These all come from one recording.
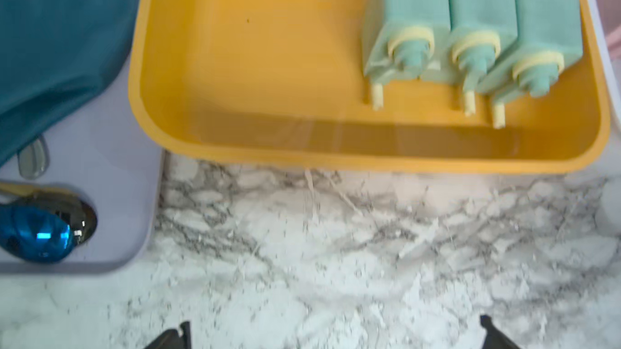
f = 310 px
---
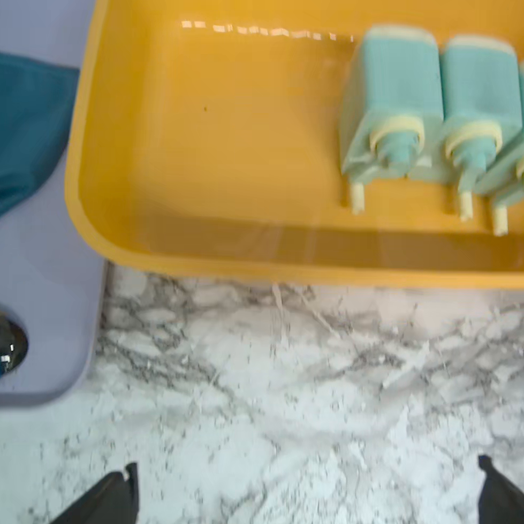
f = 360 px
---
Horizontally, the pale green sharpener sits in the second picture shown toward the right.
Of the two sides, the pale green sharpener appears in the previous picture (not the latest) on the right.
